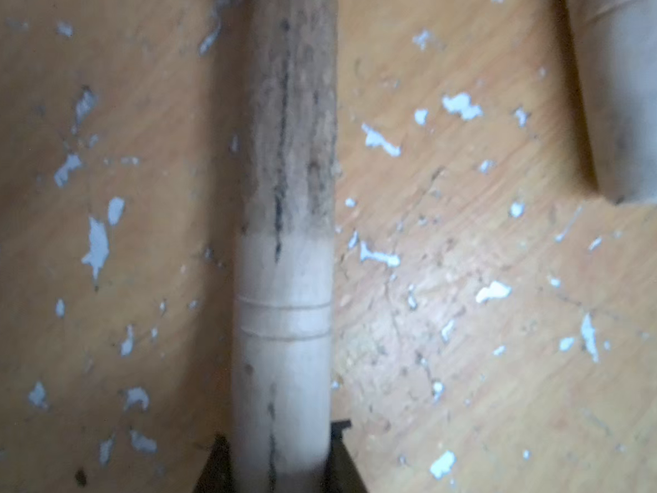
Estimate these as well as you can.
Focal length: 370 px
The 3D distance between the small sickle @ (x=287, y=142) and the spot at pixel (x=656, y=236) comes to 11.5 cm.
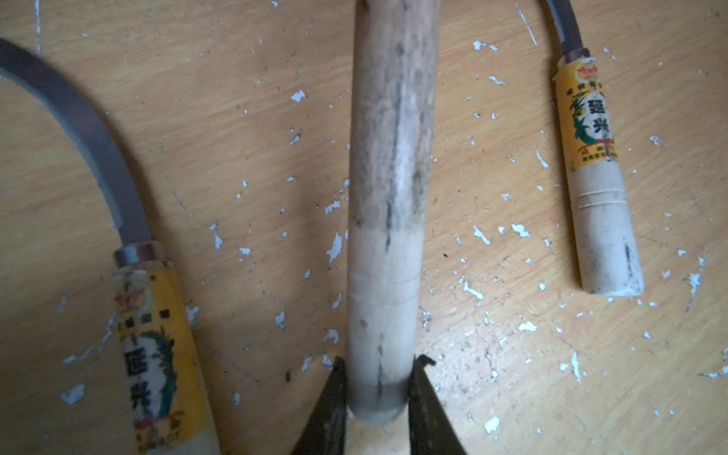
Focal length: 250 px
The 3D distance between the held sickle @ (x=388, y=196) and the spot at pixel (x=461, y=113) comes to 11.4 cm.
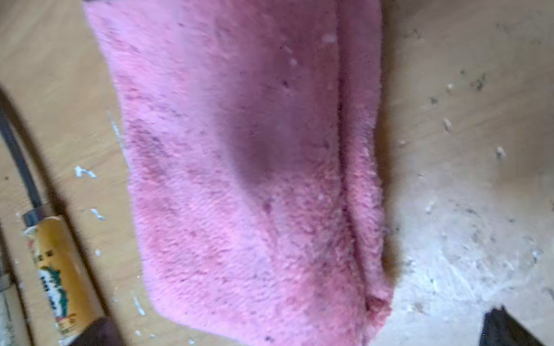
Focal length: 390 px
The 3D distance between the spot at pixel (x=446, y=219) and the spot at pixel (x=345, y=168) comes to 4.2 cm.
